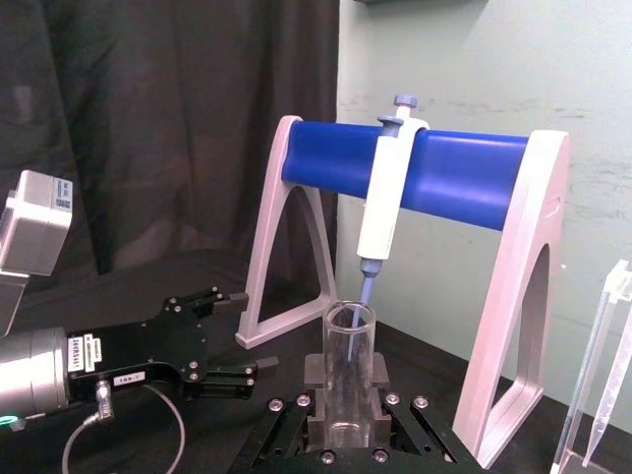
**Question:** Looking at this photo, is the point at <410, 155> or the point at <118, 107> farther from where the picture was taken?
**Answer:** The point at <118, 107>, by depth.

**Question:** Is the distance from the camera to the point at <122, 290> greater than the distance to the point at <345, 386>? (Y/N)
**Answer:** Y

**Question:** camera to the point at <98, 333> distance pls
Answer in cm.
**Answer:** Its depth is about 30.1 cm.

**Question:** How far is the point at <345, 386> located from the point at <98, 333> (cm)?
**Answer:** Around 23.9 cm, point to point.

**Question:** Between the point at <343, 212> and the point at <38, 188>, which is at greater depth?
**Answer:** It would be the point at <343, 212>.

**Question:** how far is the point at <343, 212> from the point at <410, 155> in real life
Answer in cm.
**Answer:** Roughly 57.2 cm.

